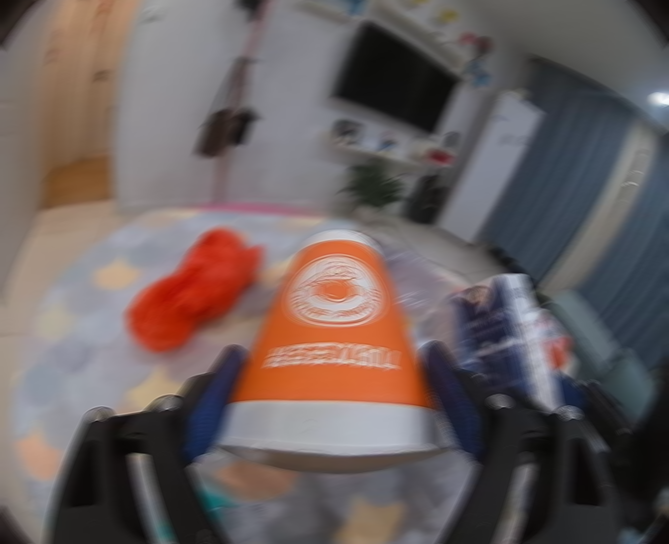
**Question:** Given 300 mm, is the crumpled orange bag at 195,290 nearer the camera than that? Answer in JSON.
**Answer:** {"result": true}

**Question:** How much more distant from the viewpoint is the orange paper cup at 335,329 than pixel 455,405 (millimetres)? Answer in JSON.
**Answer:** {"result_mm": 25}

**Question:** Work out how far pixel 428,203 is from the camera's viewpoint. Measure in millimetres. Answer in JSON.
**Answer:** {"result_mm": 2576}

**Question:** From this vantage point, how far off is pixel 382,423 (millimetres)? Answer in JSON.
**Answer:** {"result_mm": 71}

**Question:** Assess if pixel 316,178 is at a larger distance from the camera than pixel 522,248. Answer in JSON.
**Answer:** {"result": false}

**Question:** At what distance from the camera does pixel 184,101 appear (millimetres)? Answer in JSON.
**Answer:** {"result_mm": 1121}

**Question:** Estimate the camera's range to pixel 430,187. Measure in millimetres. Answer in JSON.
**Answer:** {"result_mm": 2479}

